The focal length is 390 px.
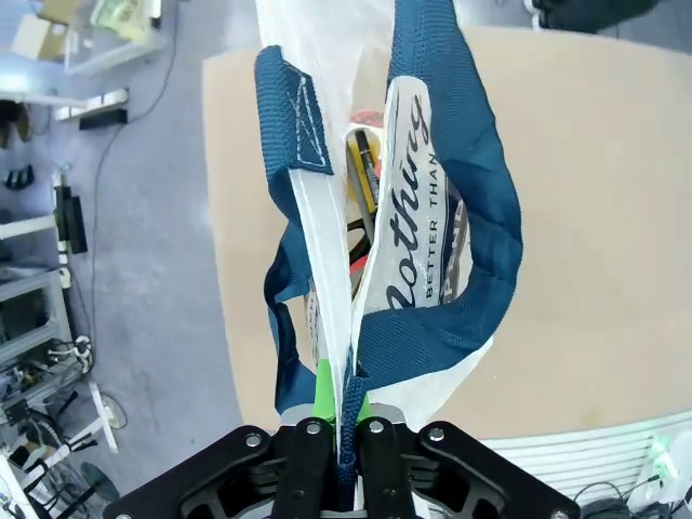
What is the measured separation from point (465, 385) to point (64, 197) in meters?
1.967

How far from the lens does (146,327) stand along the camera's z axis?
166.8 cm

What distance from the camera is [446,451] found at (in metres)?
0.093

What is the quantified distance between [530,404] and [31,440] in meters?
2.805

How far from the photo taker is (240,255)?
564 mm

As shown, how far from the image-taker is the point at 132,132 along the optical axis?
57.78 inches

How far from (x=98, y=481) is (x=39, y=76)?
8.641 ft

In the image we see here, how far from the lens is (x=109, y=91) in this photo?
56.62 inches

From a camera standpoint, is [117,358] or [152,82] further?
[117,358]

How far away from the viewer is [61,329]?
1.672 metres

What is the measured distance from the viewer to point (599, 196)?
1.479 ft

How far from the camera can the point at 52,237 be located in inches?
65.47

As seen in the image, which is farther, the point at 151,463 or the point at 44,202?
the point at 151,463

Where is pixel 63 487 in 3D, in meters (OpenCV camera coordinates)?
(-2.367, 1.864, 2.277)

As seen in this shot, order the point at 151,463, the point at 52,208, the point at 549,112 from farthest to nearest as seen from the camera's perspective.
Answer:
the point at 151,463, the point at 52,208, the point at 549,112

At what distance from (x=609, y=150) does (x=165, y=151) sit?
1535mm

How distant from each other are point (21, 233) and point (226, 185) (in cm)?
165.3

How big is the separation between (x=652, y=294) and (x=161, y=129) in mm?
1681

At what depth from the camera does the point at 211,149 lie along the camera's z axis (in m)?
0.529

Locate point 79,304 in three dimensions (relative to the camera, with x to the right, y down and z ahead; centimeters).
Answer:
(-140.6, 20.9, 173.6)

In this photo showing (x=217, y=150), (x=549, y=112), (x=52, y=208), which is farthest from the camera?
(x=52, y=208)

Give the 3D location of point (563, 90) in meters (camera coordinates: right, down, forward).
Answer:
(0.290, -0.232, 0.429)

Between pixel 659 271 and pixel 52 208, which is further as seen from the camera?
pixel 52 208
